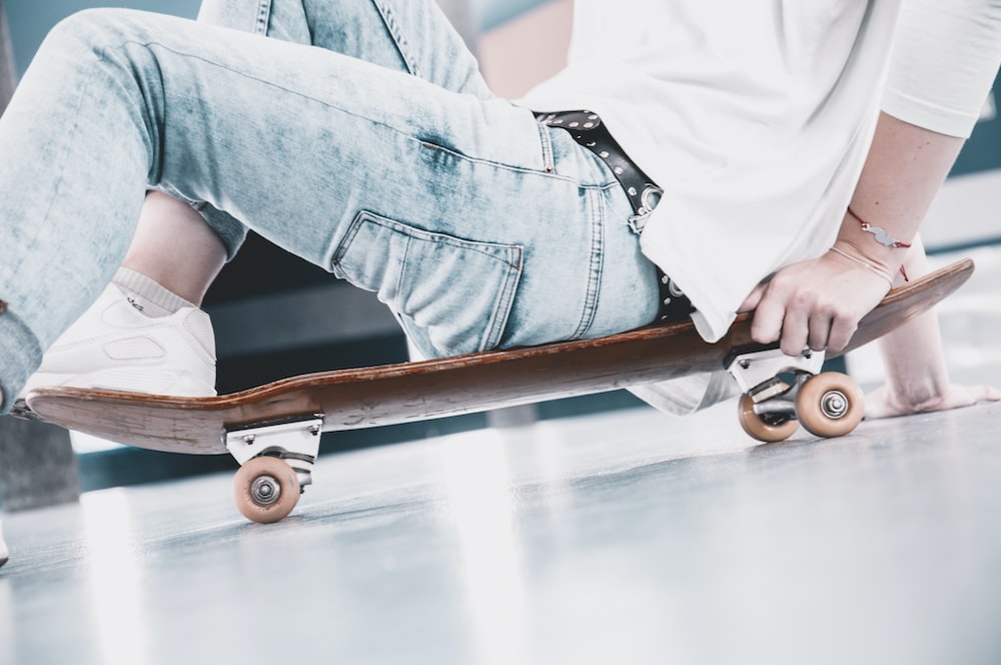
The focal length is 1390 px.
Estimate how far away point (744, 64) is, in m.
1.19
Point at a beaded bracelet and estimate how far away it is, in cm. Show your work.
Pixel: (878, 232)
Edge pixels: (848, 211), (906, 247)
Apparent span = √((906 - 848)² + (247 - 211)²) = 68 px
True span ≈ 6.0 cm
Depth = focal length × true span / apparent span = 1390 × 6.0 / 68 = 122.6 cm
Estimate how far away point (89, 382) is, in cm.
117.6
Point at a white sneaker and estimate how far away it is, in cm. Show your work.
Pixel: (133, 352)
Edge pixels: (45, 354), (213, 350)
Apparent span = √((213 - 45)² + (354 - 350)²) = 168 px
True span ≈ 14.4 cm
Depth = focal length × true span / apparent span = 1390 × 14.4 / 168 = 119.1 cm
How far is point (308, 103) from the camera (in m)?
1.09
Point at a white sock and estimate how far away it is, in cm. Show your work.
Pixel: (148, 294)
Edge pixels: (114, 276), (196, 307)
Apparent span = √((196 - 114)² + (307 - 276)²) = 88 px
True span ≈ 7.7 cm
Depth = focal length × true span / apparent span = 1390 × 7.7 / 88 = 121.6 cm
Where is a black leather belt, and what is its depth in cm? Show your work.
Pixel: (632, 187)
Edge pixels: (580, 111), (690, 313)
Apparent span = √((690 - 580)² + (313 - 111)²) = 230 px
True span ≈ 20.0 cm
Depth = focal length × true span / apparent span = 1390 × 20.0 / 230 = 120.9 cm
